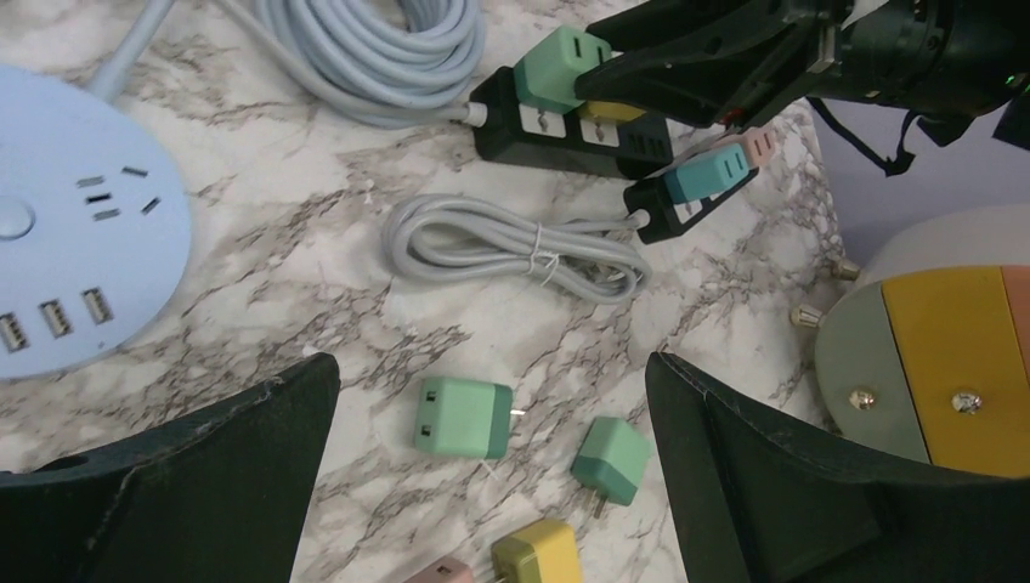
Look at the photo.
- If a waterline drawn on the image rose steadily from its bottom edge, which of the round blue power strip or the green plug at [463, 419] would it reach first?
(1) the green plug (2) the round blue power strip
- (1) the green plug
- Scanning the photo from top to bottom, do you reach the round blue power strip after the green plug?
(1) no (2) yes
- (1) no
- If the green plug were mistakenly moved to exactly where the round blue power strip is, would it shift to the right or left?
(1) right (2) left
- (2) left
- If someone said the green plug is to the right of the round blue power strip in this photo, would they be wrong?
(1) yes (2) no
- (2) no
